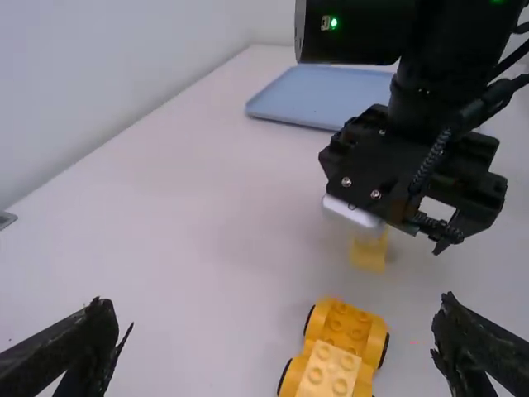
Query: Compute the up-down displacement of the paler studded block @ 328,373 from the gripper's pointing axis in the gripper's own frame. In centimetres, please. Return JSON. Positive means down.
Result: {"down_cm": 11.6}
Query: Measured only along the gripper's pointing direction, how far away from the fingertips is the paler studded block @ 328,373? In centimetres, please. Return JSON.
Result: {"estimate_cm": 6.5}
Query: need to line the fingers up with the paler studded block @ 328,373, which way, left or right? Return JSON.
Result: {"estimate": "right"}
